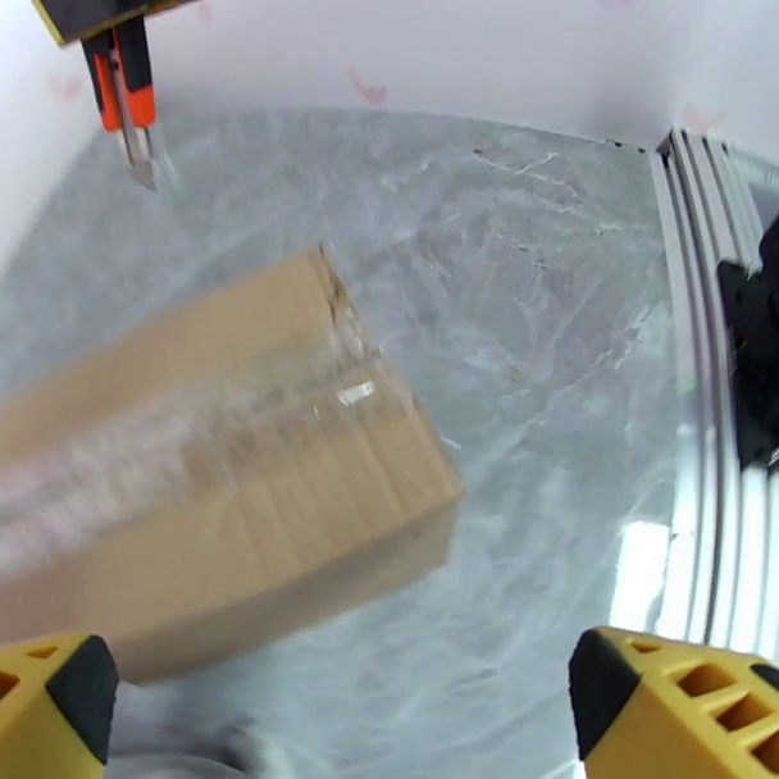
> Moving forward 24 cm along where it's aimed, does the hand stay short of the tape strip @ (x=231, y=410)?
no
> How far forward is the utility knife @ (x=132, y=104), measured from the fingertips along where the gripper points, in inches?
~7.3 in
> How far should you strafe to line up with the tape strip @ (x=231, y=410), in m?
left: 0.047 m
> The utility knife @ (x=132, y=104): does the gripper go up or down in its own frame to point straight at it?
up
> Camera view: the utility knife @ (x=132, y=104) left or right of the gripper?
left
